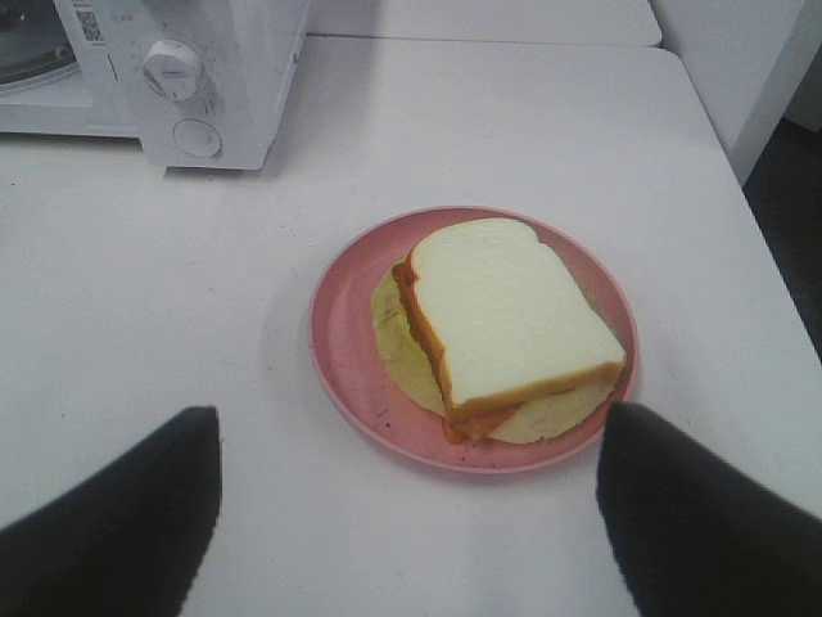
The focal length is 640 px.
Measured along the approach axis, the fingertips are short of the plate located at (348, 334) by 11 inches.
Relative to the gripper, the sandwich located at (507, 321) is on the right.
